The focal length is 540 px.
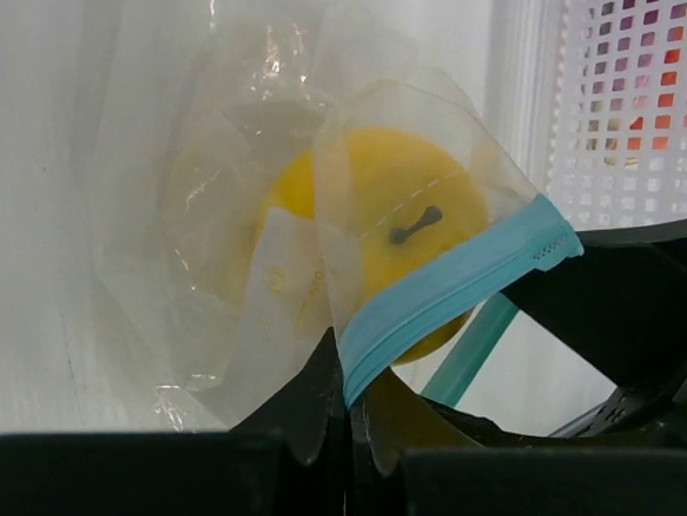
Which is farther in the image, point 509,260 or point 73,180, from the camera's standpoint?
point 73,180

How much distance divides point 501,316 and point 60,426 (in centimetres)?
16.0

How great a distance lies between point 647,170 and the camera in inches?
10.89

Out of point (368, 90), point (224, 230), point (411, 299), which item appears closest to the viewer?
point (411, 299)

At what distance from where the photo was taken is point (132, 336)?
0.177 meters

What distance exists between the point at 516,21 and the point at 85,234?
254 millimetres

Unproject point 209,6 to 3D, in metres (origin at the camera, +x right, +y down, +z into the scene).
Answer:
(-0.044, -0.083, 0.179)

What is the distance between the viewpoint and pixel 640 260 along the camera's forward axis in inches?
6.76

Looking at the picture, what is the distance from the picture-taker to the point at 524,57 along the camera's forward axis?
1.018 feet

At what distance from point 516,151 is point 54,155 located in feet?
0.822

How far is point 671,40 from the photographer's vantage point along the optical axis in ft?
0.869

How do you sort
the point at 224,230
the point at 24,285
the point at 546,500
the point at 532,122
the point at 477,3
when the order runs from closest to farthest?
the point at 546,500 → the point at 24,285 → the point at 224,230 → the point at 477,3 → the point at 532,122

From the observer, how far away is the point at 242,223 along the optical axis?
0.653 ft

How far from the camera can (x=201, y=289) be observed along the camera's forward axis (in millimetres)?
190

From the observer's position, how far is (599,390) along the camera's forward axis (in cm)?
46.9

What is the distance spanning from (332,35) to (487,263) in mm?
141

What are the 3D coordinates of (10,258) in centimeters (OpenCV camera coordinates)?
(-9.3, 0.0, 14.9)

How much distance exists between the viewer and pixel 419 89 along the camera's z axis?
0.255 metres

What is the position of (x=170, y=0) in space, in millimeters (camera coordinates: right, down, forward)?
(-54, -80, 170)

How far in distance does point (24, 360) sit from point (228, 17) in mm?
127

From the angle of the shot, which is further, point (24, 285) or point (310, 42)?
point (310, 42)

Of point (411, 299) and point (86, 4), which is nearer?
point (411, 299)
